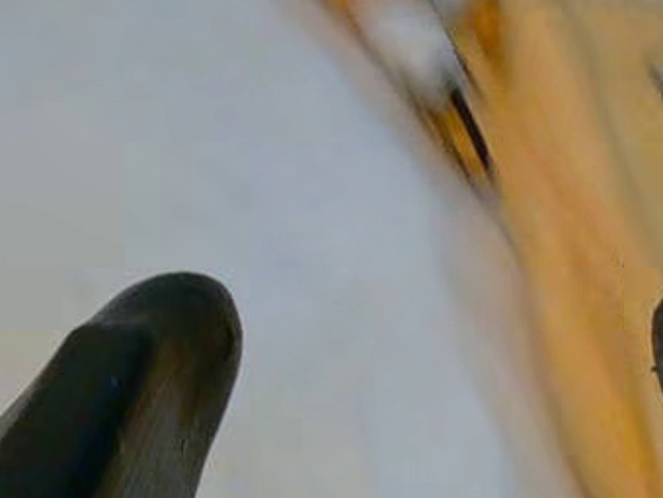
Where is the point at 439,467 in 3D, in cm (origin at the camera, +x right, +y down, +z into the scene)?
(3.5, 7.0, 25.1)

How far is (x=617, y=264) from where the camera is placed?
250 millimetres

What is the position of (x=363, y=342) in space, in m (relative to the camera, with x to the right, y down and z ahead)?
(0.012, 0.034, 0.286)

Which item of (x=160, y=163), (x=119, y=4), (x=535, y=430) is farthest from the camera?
(x=119, y=4)

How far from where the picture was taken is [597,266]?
25.4 centimetres

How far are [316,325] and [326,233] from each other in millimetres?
49

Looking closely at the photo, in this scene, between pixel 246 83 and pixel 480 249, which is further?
pixel 246 83

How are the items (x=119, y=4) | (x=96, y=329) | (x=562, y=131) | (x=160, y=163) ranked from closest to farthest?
(x=96, y=329)
(x=562, y=131)
(x=160, y=163)
(x=119, y=4)

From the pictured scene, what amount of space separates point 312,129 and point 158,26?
0.141 m

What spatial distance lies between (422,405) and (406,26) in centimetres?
21.5

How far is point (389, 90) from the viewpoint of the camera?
407 millimetres

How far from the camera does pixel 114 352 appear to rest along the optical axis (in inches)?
3.03

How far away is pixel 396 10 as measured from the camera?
0.413m

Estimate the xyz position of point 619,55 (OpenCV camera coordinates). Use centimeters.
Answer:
(13.4, -8.9, 35.9)

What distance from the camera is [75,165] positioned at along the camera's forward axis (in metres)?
0.366

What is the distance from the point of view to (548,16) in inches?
14.26

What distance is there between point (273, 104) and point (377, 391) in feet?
0.598

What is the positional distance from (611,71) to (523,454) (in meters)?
0.180

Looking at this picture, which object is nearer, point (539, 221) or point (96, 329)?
point (96, 329)

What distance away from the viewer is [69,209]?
342mm

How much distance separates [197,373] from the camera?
3.59 inches

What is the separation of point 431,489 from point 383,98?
217mm

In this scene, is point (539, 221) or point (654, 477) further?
point (539, 221)
